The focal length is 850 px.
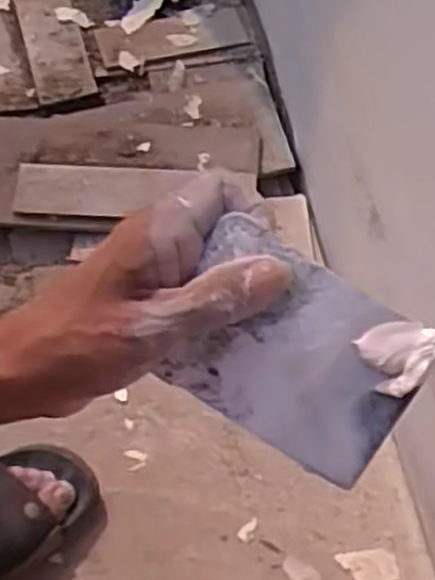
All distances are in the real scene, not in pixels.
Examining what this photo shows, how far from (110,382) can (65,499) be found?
52.0cm

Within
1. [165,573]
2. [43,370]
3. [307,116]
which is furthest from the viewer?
[307,116]

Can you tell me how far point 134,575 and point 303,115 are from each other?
585 millimetres

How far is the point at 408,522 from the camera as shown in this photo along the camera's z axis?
84.6 cm

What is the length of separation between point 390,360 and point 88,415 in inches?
23.81

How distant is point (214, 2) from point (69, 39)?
0.22m

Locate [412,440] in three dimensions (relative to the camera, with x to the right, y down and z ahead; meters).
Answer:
(0.187, 0.143, 0.822)

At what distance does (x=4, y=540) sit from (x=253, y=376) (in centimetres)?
49.7

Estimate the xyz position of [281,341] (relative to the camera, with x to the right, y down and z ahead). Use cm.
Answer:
(2.7, 2.1, 35.9)

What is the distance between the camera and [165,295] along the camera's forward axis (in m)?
0.34

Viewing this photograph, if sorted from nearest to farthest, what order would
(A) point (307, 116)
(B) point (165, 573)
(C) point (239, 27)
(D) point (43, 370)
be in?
(D) point (43, 370)
(B) point (165, 573)
(A) point (307, 116)
(C) point (239, 27)

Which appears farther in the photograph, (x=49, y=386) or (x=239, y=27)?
(x=239, y=27)

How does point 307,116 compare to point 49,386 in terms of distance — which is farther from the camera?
point 307,116

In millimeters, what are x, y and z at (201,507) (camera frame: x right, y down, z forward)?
(-16, 214, 852)

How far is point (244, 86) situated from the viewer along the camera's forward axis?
43.98 inches

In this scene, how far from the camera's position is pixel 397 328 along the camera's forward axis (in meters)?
0.35

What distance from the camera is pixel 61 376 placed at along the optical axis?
33.8 cm

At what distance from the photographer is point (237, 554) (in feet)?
2.73

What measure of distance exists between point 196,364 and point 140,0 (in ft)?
3.07

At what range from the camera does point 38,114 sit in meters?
1.11

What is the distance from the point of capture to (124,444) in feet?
2.90

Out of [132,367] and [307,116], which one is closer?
[132,367]

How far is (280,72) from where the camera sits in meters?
1.11
